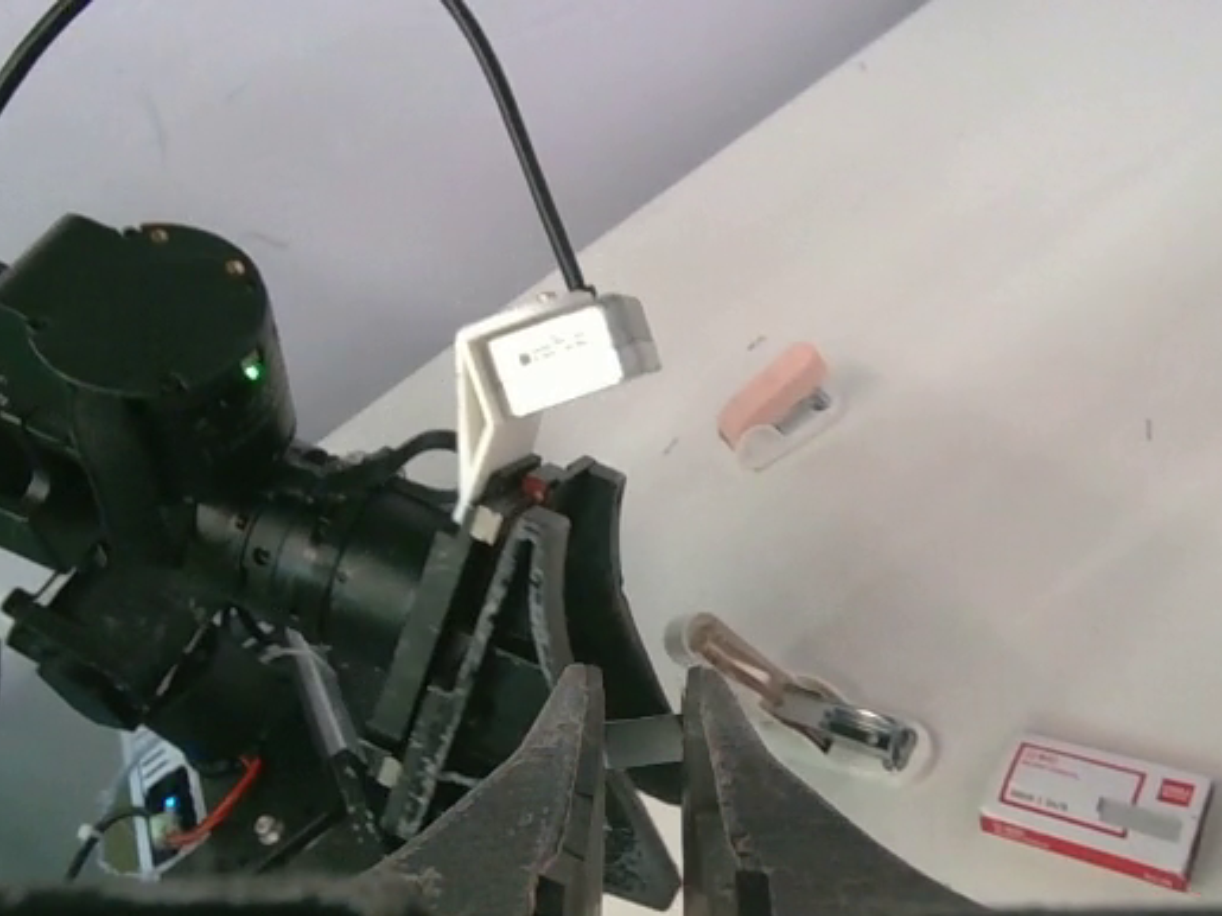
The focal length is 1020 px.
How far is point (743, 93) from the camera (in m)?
0.840
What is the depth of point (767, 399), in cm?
51.8
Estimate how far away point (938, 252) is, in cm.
59.4
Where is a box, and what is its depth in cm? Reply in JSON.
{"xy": [1092, 805], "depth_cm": 34.1}
